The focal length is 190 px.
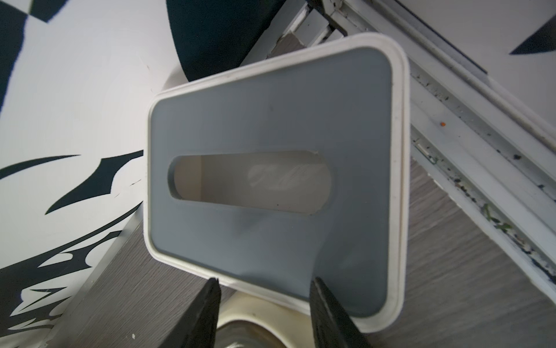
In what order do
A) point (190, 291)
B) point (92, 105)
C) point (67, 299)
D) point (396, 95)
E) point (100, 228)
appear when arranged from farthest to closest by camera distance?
point (67, 299)
point (100, 228)
point (190, 291)
point (92, 105)
point (396, 95)

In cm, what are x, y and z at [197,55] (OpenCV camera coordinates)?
(-6.4, -10.1, 17.6)

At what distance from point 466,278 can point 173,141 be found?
0.210 m

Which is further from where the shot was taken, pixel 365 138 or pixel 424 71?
pixel 424 71

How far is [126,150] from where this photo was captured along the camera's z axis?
0.214 metres

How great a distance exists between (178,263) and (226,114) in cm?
10.4

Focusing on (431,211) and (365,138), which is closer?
(365,138)

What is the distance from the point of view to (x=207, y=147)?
0.133 metres

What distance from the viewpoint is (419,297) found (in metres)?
0.126

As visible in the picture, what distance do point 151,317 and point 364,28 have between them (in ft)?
1.337

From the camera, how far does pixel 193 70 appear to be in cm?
18.6

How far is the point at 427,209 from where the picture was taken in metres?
0.126

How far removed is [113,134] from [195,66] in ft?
0.334

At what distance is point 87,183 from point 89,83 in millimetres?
124

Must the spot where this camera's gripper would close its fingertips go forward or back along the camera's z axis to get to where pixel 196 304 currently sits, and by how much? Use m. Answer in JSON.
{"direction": "back", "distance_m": 0.020}

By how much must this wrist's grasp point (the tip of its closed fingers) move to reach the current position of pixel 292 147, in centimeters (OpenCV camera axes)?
(1.2, -6.4, 0.7)

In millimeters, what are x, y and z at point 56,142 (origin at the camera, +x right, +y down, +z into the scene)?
(-182, -27, 168)

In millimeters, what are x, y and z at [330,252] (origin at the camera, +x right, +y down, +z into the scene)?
(30, 34, 92)

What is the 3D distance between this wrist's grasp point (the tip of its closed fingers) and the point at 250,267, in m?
0.022

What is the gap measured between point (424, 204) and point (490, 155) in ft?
0.220

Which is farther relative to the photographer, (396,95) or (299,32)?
(299,32)

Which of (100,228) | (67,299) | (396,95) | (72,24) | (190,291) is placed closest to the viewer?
(396,95)

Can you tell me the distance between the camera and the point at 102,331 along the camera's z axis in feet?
1.092

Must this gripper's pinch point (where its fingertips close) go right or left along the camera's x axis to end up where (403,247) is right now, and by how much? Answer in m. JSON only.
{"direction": "right", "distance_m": 0.056}

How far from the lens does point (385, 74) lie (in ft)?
0.274

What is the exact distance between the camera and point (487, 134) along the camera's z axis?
14.4 cm

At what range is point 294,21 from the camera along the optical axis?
18.7 centimetres
